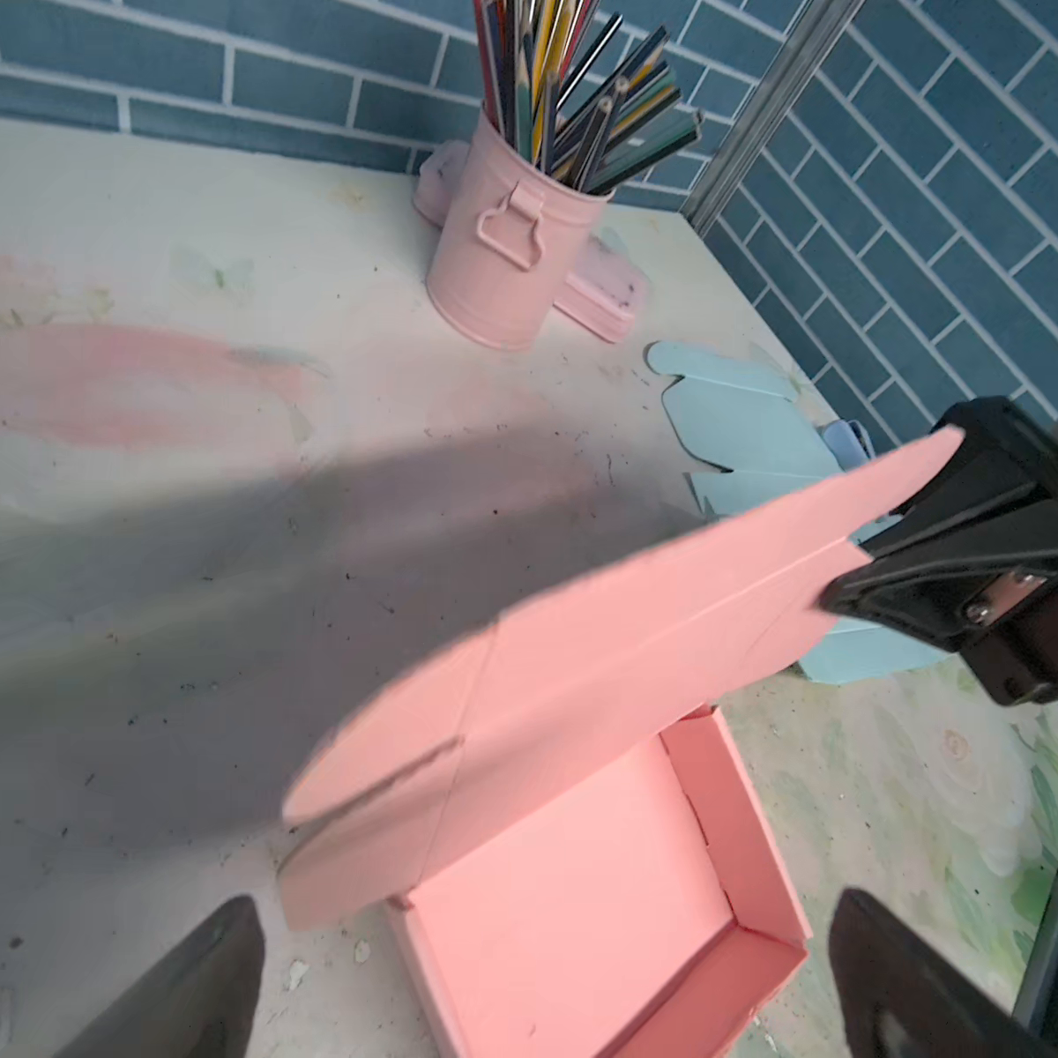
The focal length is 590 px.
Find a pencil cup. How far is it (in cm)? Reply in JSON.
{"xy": [520, 226], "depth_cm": 37.3}
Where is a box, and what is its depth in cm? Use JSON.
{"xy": [532, 887], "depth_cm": 25.6}
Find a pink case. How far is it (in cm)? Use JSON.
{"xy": [602, 295], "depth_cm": 49.6}
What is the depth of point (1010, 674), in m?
0.229
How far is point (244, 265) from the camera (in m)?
0.371
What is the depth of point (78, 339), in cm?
29.8
